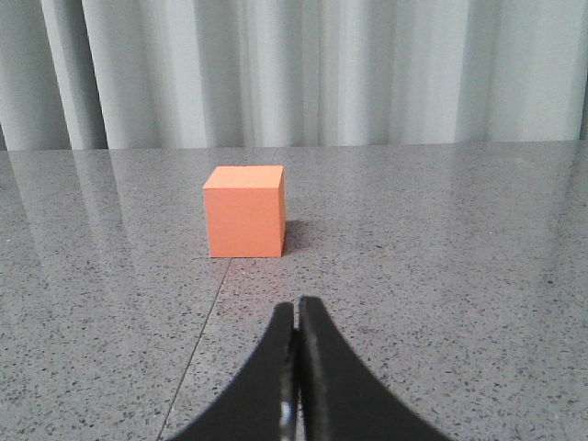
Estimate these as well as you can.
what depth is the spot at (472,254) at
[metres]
0.366 metres
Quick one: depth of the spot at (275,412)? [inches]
2.7 inches
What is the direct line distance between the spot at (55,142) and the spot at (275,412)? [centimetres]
82.7 centimetres
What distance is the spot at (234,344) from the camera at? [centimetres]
27.1 centimetres
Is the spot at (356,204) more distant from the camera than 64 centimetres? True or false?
false
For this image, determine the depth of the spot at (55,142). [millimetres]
778 millimetres
